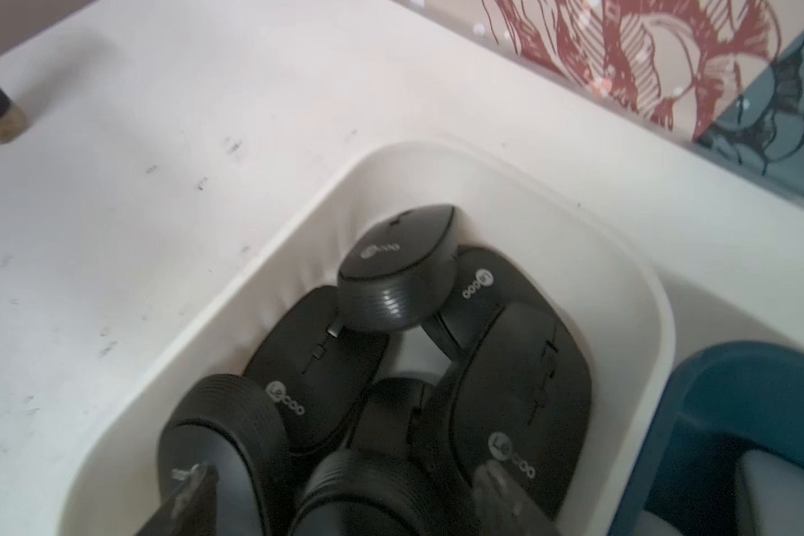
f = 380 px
<question>How far is the black mouse at (314, 364) from the end effector fingertips?
[A] 9.0 cm [B] 15.8 cm [C] 27.8 cm [D] 48.8 cm</question>
<answer>A</answer>
<question>Distance the end effector must still advance to come level with the blue bin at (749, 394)?
[A] 6.5 cm [B] 12.1 cm</question>
<answer>A</answer>
<question>How far is the blue bin laterally from where the fingertips are?
[A] left 17.8 cm [B] right 17.8 cm</question>
<answer>B</answer>
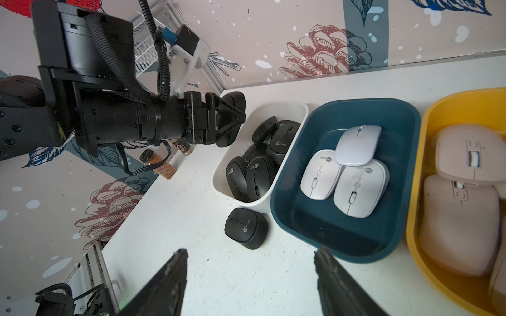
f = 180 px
<question>How far is the white mice at (362, 182) from the end effector fingertips?
[A] 11.2 cm [B] 23.6 cm</question>
<answer>B</answer>
<question>Distance the end effector must still advance to come level with the black mouse at (236, 167)?
[A] 101.1 cm [B] 196.3 cm [C] 26.8 cm [D] 52.1 cm</question>
<answer>C</answer>
<question>How far is the black mouse at (236, 167) laterally from where the fingertips are?
[A] left 3.6 cm [B] right 3.6 cm</question>
<answer>A</answer>
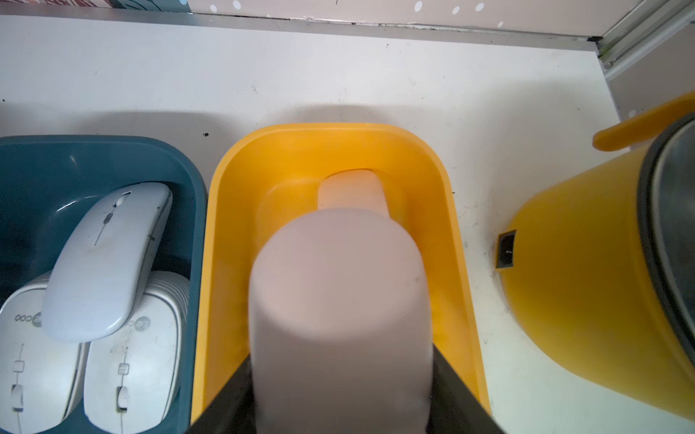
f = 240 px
<question>How far is the yellow bin at (271, 172) from the end effector fingertips?
[A] 33.0 cm [B] 157.3 cm [C] 15.1 cm [D] 72.0 cm</question>
<answer>C</answer>
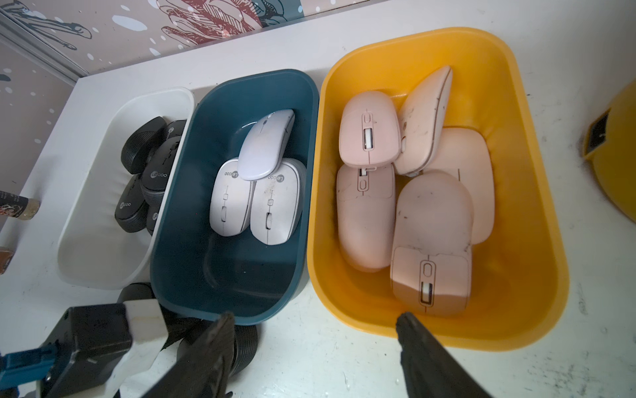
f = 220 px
<question>How far is the blue bin at (213, 274) from the end effector fingertips?
[A] 11.9 cm [B] 21.9 cm</question>
<answer>B</answer>
